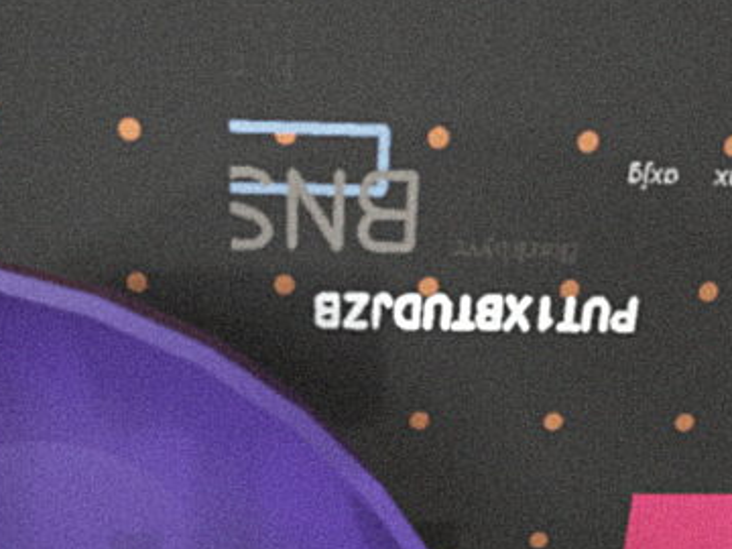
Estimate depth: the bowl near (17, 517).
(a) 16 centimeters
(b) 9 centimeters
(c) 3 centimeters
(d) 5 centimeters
(a) 16 centimeters
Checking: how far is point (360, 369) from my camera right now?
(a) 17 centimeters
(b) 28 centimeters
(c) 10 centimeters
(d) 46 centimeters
(a) 17 centimeters
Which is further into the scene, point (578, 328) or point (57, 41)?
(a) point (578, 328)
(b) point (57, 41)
(a) point (578, 328)
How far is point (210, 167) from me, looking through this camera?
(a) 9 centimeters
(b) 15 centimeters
(b) 15 centimeters
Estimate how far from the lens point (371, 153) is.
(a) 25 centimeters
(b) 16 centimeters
(b) 16 centimeters
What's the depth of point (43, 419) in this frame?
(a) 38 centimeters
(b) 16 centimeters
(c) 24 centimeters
(b) 16 centimeters
